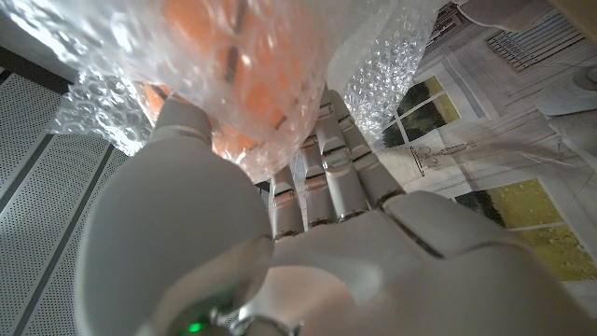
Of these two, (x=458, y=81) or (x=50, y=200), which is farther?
(x=50, y=200)

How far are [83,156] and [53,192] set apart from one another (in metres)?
0.181

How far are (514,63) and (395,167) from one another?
1.063 feet

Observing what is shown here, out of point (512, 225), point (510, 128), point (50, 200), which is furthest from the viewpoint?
point (50, 200)

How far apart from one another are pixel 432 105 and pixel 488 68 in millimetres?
130

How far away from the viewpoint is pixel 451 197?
1.412 feet

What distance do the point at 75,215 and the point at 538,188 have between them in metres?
1.460

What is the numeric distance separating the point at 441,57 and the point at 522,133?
290 millimetres

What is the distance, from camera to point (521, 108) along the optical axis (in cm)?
43.2

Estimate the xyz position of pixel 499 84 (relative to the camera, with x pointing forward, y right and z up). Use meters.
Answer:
(0.471, 0.467, 0.186)

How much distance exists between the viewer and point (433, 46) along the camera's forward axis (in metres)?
0.623

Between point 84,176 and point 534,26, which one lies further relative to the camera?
point 84,176

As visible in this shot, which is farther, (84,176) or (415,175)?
(84,176)

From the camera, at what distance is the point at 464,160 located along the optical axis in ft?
1.478

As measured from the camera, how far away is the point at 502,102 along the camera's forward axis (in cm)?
45.8

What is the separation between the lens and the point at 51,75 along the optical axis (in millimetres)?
1003

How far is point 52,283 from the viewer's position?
2.561ft

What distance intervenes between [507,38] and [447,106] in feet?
0.619

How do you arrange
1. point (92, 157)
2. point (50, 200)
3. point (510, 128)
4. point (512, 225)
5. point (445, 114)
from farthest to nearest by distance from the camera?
point (92, 157) > point (50, 200) > point (445, 114) > point (510, 128) > point (512, 225)

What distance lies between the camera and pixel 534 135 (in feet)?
1.342

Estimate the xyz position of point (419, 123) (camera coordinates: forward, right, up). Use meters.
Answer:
(0.572, 0.346, 0.126)

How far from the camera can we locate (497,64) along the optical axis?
0.491 metres

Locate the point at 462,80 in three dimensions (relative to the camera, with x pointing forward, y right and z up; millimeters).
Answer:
(530, 430, 218)
